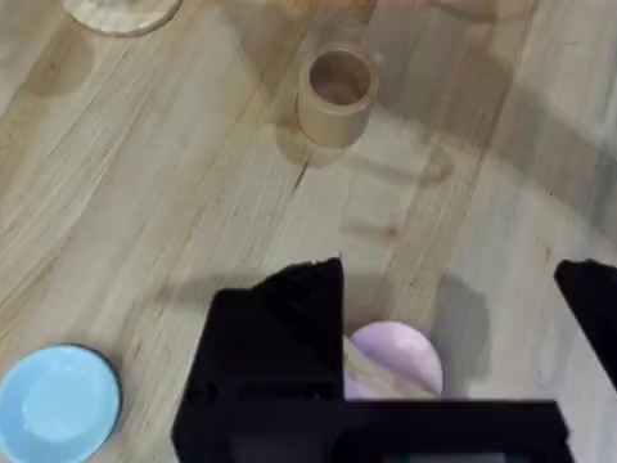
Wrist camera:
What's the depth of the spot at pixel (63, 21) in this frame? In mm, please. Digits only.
398
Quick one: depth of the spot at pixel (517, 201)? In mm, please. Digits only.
377
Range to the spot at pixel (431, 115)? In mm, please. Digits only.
391
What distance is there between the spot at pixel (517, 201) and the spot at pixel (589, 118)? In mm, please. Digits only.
107
